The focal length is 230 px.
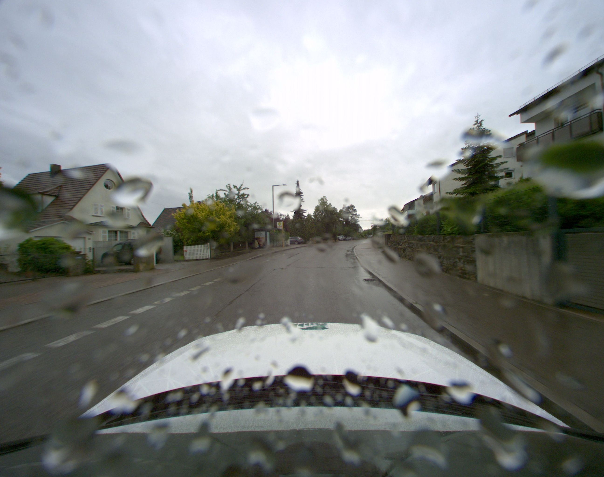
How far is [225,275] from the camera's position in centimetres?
913

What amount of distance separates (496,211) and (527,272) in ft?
6.06

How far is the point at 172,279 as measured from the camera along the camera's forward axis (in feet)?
26.2

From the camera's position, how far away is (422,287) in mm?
6319

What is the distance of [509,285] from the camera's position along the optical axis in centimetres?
540

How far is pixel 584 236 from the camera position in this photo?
391cm

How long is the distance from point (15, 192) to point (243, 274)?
35.1 m

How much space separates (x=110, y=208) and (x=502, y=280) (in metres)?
32.8

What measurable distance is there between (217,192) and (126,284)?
39.2 feet

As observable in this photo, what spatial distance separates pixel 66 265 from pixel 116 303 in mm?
9891

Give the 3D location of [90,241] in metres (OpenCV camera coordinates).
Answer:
(-14.57, 0.27, 15.27)

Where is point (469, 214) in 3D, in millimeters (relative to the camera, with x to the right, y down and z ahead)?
(5692, -784, 7881)

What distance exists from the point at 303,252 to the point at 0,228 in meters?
20.7

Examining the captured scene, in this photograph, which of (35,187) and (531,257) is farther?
(35,187)

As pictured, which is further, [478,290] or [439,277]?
[439,277]

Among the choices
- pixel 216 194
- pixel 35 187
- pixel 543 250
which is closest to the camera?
pixel 543 250

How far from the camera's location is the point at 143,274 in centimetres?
915

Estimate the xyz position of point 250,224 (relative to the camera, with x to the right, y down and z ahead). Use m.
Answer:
(-5.77, -1.27, 23.36)

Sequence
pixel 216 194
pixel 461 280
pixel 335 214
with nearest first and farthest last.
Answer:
1. pixel 461 280
2. pixel 216 194
3. pixel 335 214

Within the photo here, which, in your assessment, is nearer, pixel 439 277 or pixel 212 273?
pixel 439 277

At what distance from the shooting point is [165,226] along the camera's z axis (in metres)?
36.0

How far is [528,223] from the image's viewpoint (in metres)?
5.14

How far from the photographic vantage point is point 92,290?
634cm
